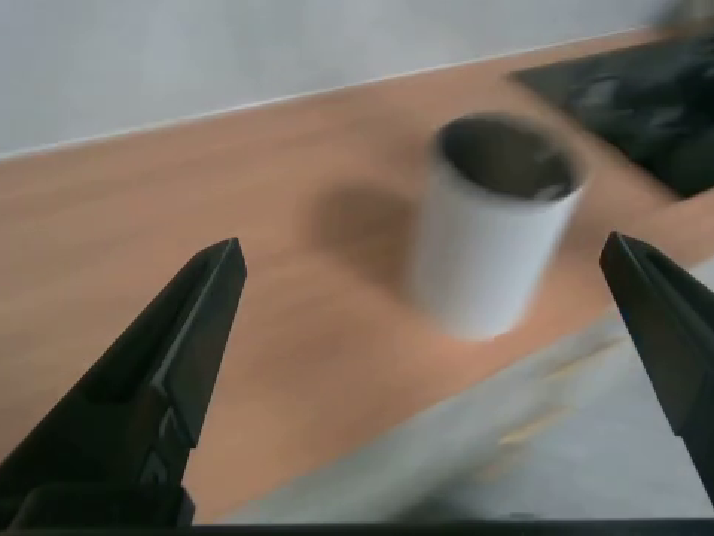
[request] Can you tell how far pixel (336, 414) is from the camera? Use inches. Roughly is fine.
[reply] The depth is 18 inches.
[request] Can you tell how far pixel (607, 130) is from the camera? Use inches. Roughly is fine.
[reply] The depth is 33 inches.
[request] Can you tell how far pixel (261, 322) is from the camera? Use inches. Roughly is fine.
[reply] The depth is 21 inches.
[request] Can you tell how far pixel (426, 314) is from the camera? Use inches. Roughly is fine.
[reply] The depth is 21 inches.
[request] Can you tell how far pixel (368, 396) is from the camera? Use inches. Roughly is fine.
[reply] The depth is 19 inches.
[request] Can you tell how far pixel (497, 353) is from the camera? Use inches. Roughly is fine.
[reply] The depth is 20 inches.
